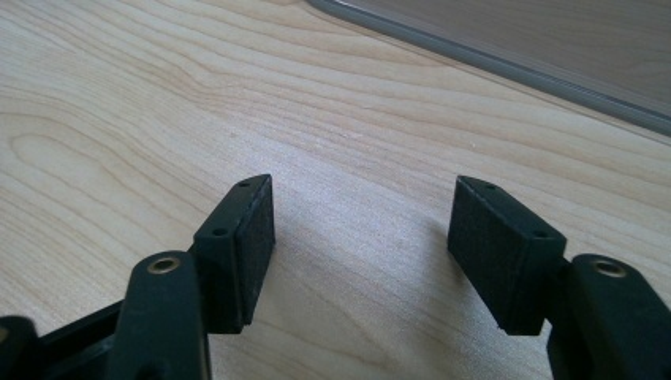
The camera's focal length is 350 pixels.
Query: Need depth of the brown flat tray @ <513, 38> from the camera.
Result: roughly 152 mm
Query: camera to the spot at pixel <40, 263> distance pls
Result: roughly 104 mm
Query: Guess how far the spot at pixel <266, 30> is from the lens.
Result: roughly 157 mm
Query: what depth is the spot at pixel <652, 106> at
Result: roughly 133 mm
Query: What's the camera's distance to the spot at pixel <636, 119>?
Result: roughly 131 mm
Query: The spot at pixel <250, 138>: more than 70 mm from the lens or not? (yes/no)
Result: yes
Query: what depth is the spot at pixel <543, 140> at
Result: roughly 127 mm
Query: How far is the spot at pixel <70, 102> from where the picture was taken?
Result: roughly 136 mm
